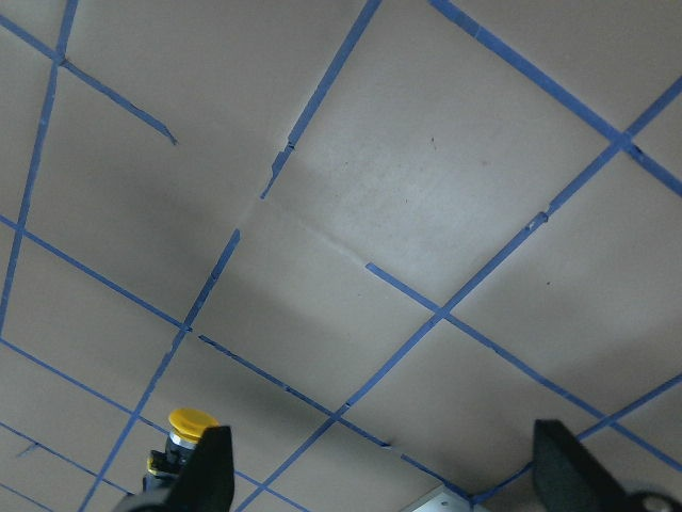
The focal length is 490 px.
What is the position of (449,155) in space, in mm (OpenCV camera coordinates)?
(95, -91, 460)

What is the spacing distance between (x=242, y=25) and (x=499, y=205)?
0.947 feet

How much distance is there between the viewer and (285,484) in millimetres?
804

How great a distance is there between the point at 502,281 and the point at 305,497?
1.734ft

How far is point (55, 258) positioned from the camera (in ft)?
2.087

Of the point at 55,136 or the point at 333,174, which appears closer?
the point at 333,174

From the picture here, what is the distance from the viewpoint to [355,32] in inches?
16.56

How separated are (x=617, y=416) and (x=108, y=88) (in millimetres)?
675

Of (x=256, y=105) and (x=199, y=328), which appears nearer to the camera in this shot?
(x=256, y=105)

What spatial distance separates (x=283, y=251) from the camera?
556 millimetres

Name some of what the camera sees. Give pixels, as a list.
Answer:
- yellow button (192,422)

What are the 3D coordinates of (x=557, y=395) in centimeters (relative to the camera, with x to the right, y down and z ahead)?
(25.1, 17.0, 58.7)

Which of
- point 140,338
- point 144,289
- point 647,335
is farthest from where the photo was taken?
point 140,338

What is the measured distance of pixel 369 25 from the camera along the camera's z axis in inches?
16.36

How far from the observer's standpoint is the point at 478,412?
24.71 inches

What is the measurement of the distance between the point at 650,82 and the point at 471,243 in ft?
0.672

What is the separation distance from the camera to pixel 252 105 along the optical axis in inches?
18.62

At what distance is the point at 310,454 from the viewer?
0.748 m
